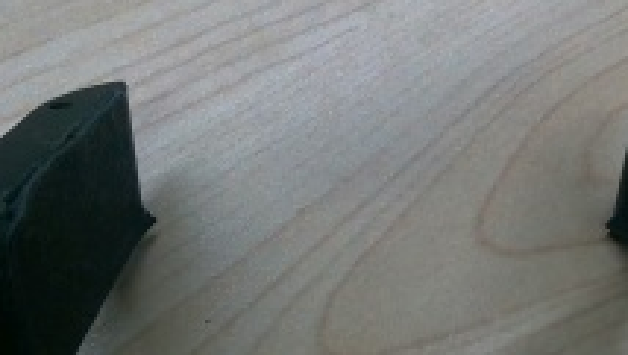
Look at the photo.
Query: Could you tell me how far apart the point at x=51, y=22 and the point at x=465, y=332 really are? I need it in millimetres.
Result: ~92 mm
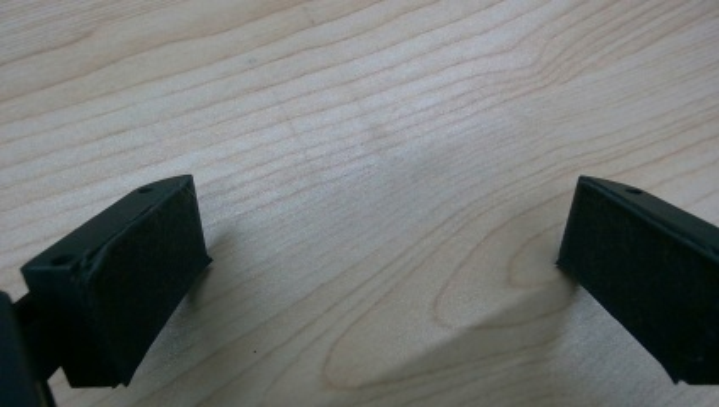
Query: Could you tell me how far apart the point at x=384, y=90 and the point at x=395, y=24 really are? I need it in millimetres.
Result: ~28 mm
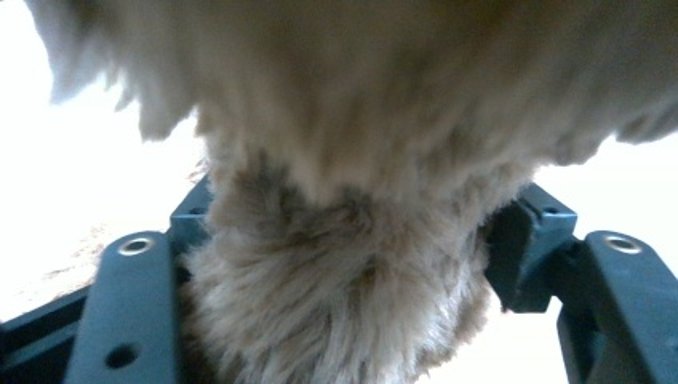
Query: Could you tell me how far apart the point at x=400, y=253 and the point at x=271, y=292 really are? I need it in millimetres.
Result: ~26 mm
